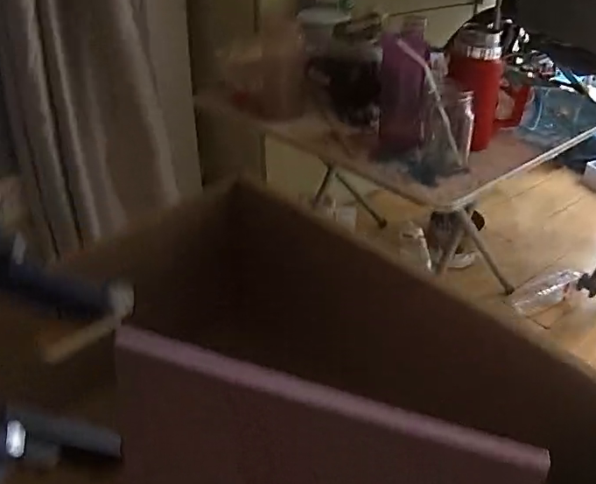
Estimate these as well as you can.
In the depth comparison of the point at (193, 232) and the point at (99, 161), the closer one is the point at (193, 232).
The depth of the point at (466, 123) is 86 cm.
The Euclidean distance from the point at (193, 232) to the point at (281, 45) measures 66 cm.
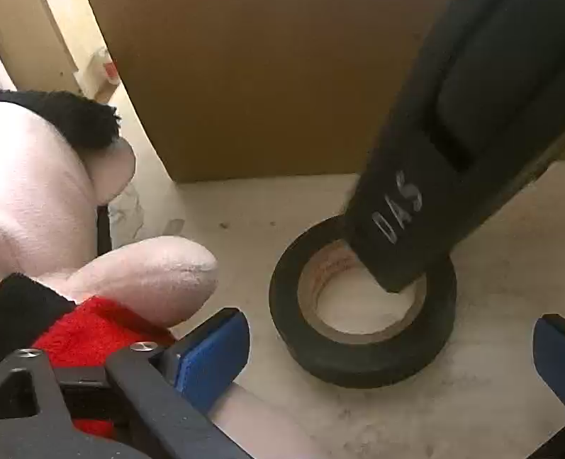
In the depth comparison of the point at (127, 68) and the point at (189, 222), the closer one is the point at (127, 68).
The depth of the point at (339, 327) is 18 cm.
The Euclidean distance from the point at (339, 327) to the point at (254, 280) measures 4 cm.
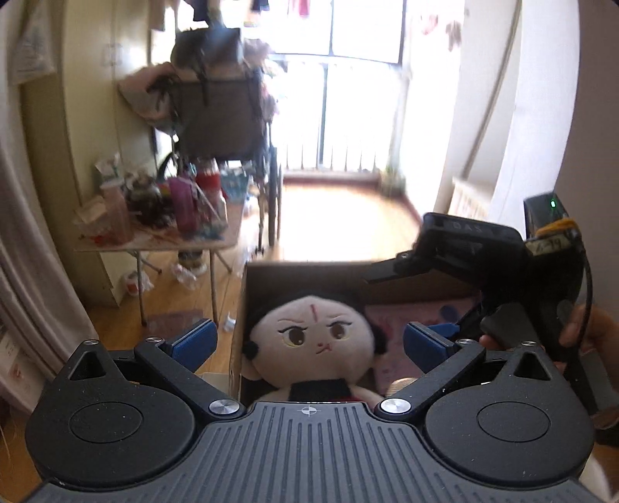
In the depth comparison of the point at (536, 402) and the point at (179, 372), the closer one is the point at (536, 402).
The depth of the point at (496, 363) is 8 cm.
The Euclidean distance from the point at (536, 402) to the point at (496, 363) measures 3 cm.
